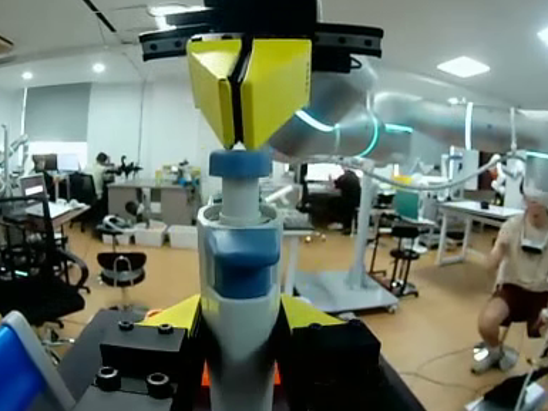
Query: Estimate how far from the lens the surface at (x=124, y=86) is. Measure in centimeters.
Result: Around 466.1 cm.
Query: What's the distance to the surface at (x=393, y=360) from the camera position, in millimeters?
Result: The surface at (x=393, y=360) sits about 1649 mm away.
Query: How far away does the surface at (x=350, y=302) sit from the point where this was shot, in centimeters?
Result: The depth is 228.3 cm.
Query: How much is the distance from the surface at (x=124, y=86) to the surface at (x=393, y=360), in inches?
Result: Roughly 218.8 in in a straight line.
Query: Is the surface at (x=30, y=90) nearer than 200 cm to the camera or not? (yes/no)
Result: No.
